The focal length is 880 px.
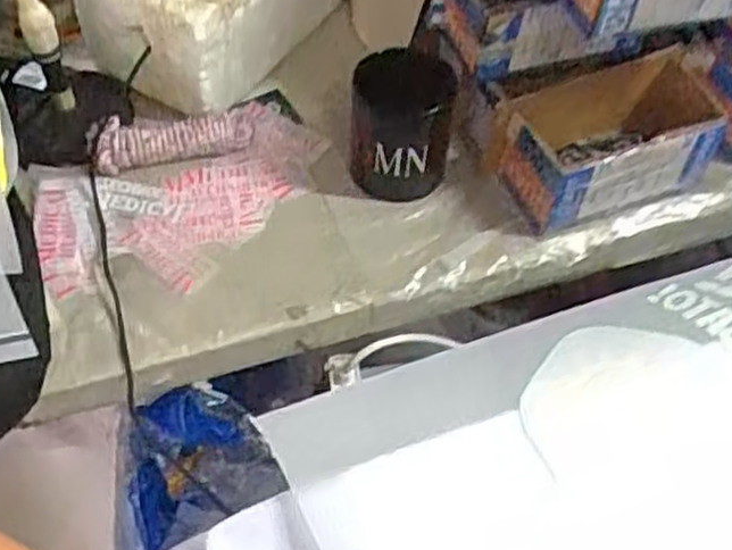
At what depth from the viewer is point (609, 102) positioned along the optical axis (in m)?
0.751

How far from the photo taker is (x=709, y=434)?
464 mm

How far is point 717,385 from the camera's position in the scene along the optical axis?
1.567 feet

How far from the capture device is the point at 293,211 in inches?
28.71

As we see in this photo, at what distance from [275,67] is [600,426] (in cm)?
52.2

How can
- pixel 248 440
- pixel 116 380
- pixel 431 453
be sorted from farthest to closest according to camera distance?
pixel 248 440 → pixel 116 380 → pixel 431 453

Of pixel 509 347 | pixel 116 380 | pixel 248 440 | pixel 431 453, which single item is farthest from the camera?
pixel 248 440

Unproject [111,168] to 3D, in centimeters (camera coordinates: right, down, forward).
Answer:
(-21.7, -9.1, 75.0)

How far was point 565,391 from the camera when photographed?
1.577 feet

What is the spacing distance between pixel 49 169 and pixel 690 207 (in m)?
0.548

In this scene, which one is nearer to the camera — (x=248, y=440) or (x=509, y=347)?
(x=509, y=347)

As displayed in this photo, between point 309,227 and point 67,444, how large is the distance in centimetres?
80.8

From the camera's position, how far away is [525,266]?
71.0cm

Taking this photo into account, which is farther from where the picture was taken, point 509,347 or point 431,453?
point 509,347

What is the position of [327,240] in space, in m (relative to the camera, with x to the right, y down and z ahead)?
(-0.031, -0.028, 0.704)

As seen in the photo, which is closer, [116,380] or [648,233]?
[116,380]

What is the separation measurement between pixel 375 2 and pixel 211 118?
0.258 m

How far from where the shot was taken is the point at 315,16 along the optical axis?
0.863m

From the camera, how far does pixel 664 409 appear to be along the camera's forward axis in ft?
1.545

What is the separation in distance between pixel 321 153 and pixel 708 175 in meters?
0.334

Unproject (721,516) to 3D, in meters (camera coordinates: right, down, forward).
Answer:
(0.180, 0.122, 0.444)

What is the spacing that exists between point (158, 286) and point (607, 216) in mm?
368

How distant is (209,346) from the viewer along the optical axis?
0.646m
